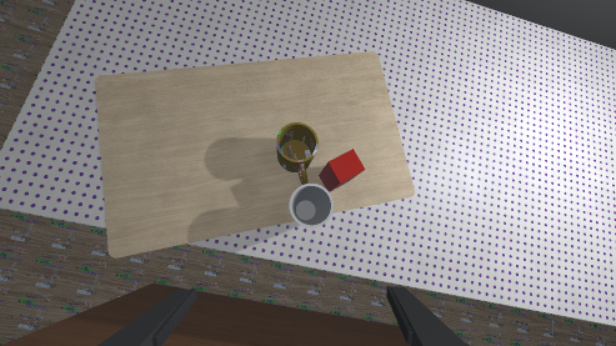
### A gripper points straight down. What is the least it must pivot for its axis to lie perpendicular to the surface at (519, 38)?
0 degrees.

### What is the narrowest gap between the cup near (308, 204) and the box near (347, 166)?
24 millimeters.

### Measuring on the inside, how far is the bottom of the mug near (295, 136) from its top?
82 millimeters.

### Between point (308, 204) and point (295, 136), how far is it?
144 millimeters.

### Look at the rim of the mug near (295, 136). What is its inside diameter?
69 millimeters.

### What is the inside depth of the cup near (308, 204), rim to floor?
105 millimeters.

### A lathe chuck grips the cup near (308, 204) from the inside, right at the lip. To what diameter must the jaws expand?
66 millimeters.

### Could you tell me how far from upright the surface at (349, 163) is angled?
90 degrees.

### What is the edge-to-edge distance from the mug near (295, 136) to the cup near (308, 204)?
13 millimeters.

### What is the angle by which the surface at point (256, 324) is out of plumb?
0 degrees.

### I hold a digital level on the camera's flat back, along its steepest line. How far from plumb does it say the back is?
76 degrees.

